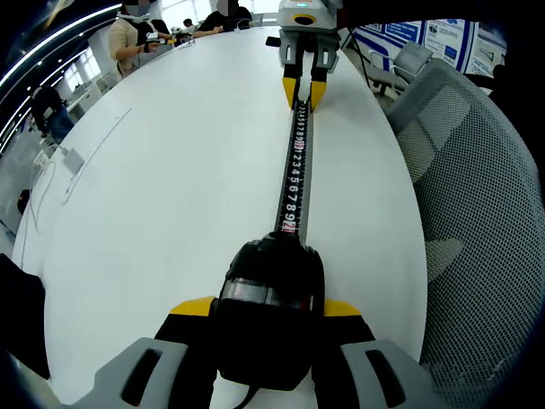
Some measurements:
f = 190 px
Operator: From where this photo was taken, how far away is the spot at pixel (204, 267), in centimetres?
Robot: The depth is 15.0cm.
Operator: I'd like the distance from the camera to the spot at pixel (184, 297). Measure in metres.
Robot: About 0.136m from the camera.
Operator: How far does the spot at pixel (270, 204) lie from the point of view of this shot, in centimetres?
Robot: Maybe 18.0cm.
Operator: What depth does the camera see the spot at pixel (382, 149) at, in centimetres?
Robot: The depth is 21.7cm.
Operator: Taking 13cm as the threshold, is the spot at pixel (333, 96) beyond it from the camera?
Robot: Yes
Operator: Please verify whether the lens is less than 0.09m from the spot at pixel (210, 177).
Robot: No
